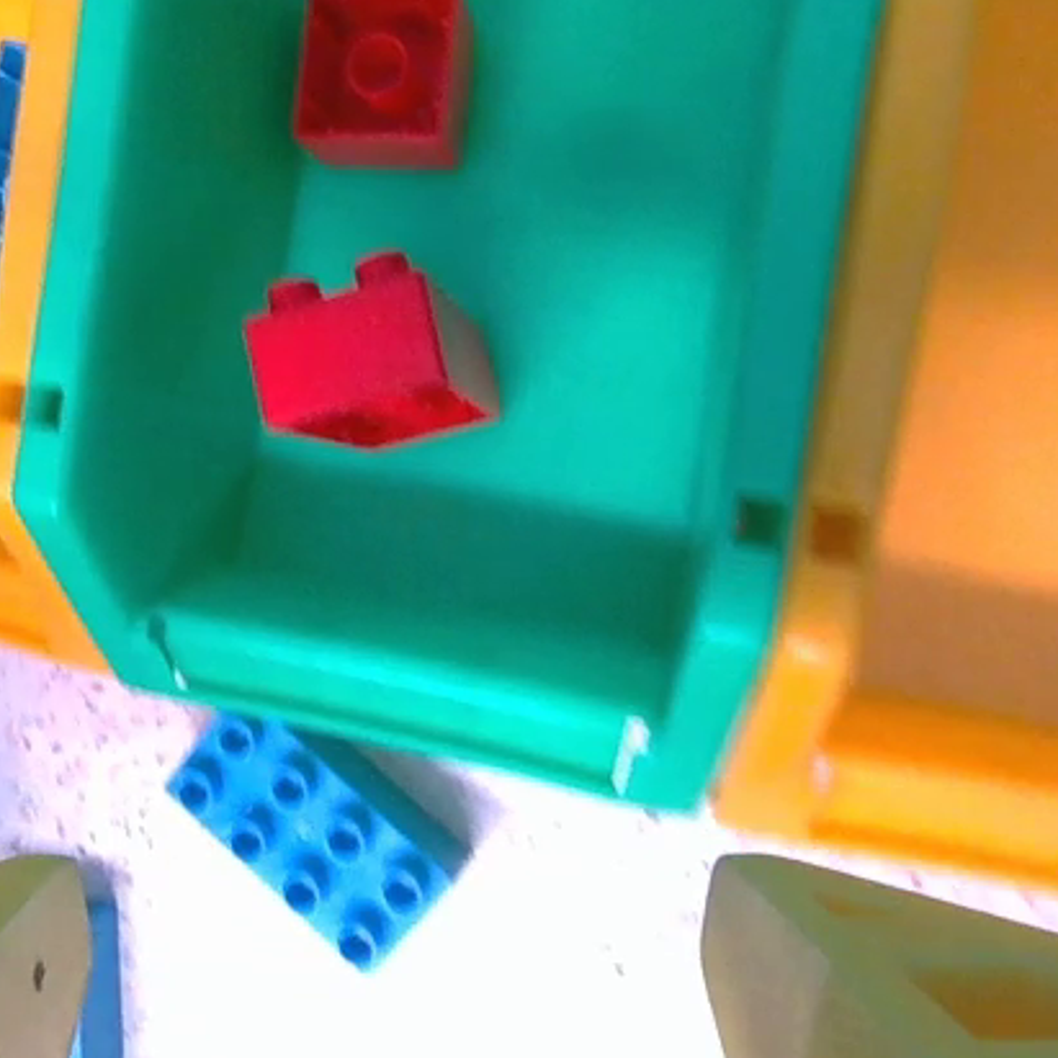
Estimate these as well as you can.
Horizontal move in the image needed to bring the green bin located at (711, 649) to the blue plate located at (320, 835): left.
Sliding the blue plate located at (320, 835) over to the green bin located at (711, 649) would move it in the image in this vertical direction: up.
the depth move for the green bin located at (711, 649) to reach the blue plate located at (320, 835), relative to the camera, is farther
